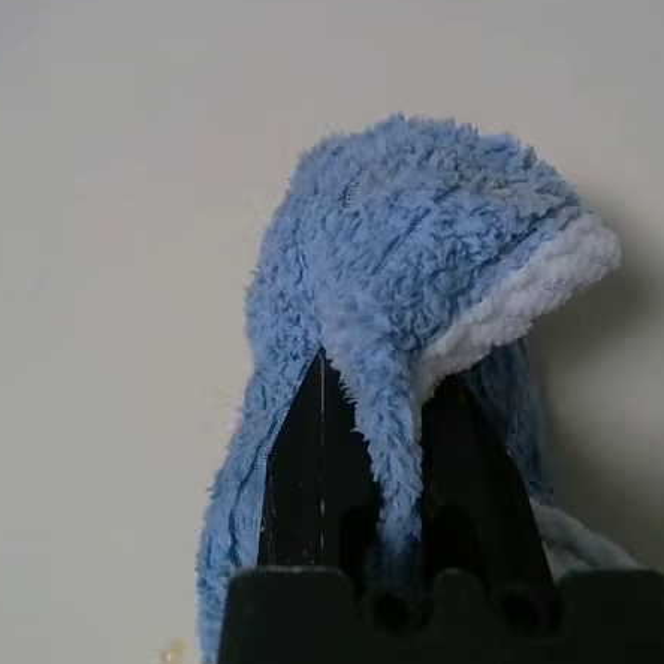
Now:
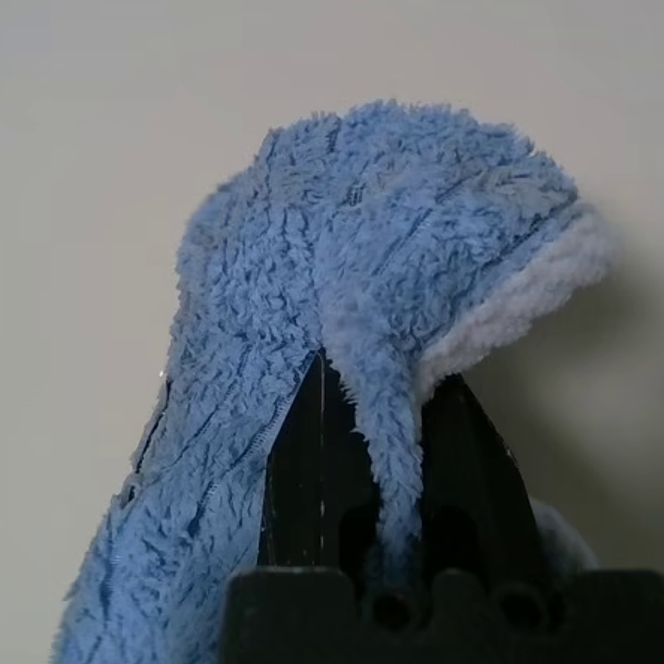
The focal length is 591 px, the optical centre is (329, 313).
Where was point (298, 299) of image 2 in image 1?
moved
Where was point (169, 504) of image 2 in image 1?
hidden
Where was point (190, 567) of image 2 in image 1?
hidden
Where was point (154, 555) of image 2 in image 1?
hidden
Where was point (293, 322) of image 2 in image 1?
moved
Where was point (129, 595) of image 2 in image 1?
hidden
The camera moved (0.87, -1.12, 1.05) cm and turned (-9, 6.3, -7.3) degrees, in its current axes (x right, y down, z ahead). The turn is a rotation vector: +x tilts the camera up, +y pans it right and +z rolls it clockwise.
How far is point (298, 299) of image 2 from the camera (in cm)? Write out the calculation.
In image 1: it moved, so can't triangulate
Estimated depth ≈ 11.1 cm
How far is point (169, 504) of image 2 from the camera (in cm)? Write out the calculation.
In image 1: hidden, so can't triangulate
Estimated depth ≈ 10.4 cm
